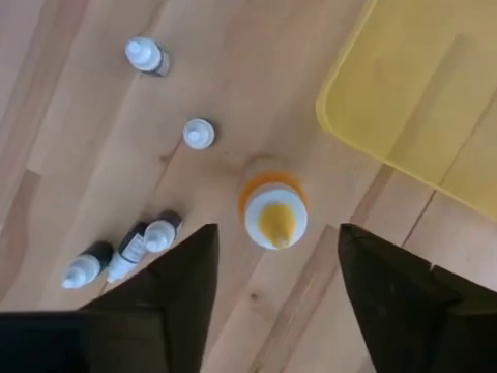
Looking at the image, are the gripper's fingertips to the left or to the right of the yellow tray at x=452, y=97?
Left.
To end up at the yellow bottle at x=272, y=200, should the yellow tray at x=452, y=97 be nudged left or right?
Left.
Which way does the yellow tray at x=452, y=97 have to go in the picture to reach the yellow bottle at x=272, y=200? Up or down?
Down.
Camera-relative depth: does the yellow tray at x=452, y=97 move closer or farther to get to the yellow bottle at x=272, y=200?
Closer.
